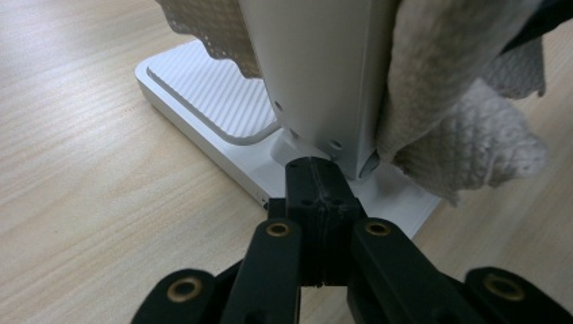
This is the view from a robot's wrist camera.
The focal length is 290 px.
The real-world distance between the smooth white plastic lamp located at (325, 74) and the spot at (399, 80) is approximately 0.6 inches.
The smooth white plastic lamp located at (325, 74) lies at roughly 2.3 inches from the camera.
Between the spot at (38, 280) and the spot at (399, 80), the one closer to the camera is the spot at (399, 80).
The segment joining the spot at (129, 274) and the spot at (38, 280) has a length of 1.3 inches.
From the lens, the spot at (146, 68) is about 6.5 inches away.
